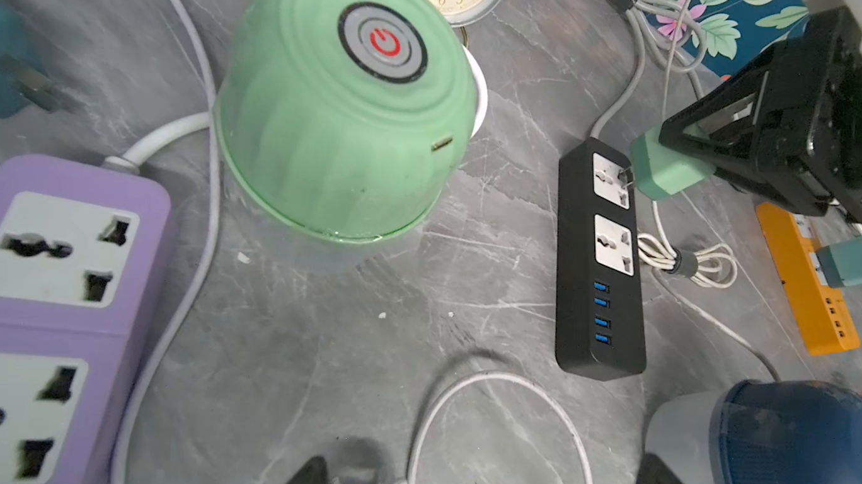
Suppose the black power strip at (602, 276) is dragged straight away from the mint green meat grinder at (340, 119). Which way does it move in the camera's view, left or right?
Right.
If I poke the left side of the purple power strip at (25, 345), as seen in the image, does it move closer to the mint green meat grinder at (340, 119)?
Yes.
To drag the mint green charger plug at (668, 172) away from the purple power strip at (25, 345), should I pull it leftward in the picture?
No.
If you swept your eyes down from the top edge of the picture, which of the mint green charger plug at (668, 172) or the black power strip at (602, 276) would you come to first?
The mint green charger plug.
Suppose the picture is drawn on a screen starting at its bottom row. Which shows up first, the mint green charger plug at (668, 172) or the purple power strip at (25, 345)?
The purple power strip.
If this photo were turned upside down, which would then appear lower in it: the purple power strip at (25, 345) or the mint green meat grinder at (340, 119)?
The mint green meat grinder.
